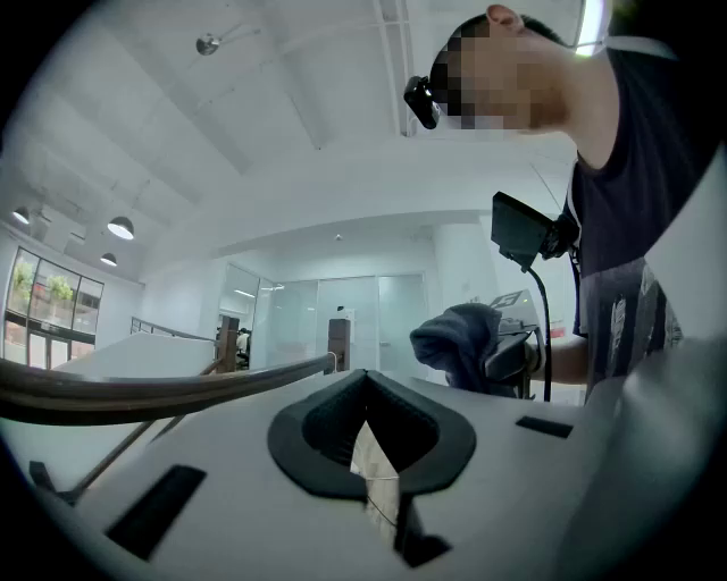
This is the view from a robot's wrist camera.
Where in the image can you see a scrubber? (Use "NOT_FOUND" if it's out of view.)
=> NOT_FOUND
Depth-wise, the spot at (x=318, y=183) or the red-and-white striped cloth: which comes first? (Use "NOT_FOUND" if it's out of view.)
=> NOT_FOUND
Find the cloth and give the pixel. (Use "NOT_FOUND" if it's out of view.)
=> (x=460, y=340)
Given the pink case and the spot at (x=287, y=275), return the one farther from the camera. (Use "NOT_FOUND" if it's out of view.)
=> NOT_FOUND
